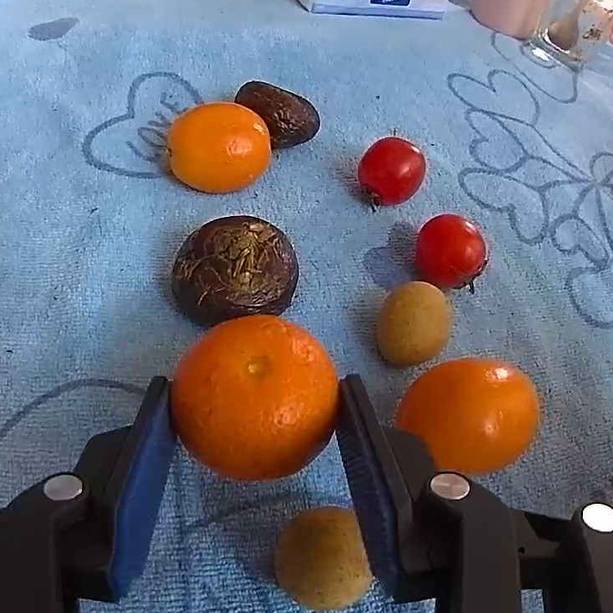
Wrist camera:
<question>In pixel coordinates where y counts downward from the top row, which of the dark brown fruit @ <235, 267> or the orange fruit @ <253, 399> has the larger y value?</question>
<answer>The orange fruit.</answer>
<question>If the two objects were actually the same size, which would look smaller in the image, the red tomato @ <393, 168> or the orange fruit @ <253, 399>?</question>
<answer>The red tomato.</answer>
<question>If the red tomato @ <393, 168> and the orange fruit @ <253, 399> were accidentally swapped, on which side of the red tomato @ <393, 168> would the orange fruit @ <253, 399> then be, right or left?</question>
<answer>Right.</answer>
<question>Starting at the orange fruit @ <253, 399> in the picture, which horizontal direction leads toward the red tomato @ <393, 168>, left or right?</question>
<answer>Right.</answer>
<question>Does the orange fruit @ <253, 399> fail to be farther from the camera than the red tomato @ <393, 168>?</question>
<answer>Yes.</answer>
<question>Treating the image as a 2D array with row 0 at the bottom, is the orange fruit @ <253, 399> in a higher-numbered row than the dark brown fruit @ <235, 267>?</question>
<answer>No.</answer>
